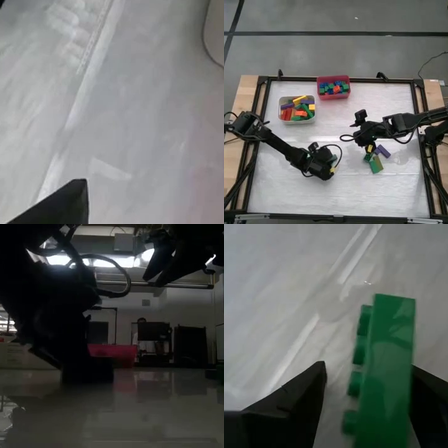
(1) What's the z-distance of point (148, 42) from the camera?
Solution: approx. 33.0 cm
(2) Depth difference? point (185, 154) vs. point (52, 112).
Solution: approx. 5.0 cm
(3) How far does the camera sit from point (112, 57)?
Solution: approx. 30.8 cm
